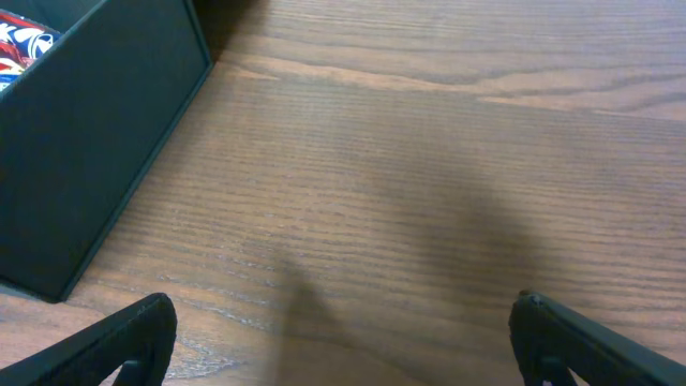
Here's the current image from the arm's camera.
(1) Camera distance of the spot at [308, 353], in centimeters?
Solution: 14.9cm.
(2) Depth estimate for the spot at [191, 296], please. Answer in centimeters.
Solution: 16.2cm.
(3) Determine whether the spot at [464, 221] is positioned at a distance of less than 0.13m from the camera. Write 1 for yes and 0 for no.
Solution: 0
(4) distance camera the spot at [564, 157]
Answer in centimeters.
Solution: 20.8cm.
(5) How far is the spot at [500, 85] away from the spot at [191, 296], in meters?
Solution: 0.235m.
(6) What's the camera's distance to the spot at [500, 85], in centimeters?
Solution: 24.4cm.
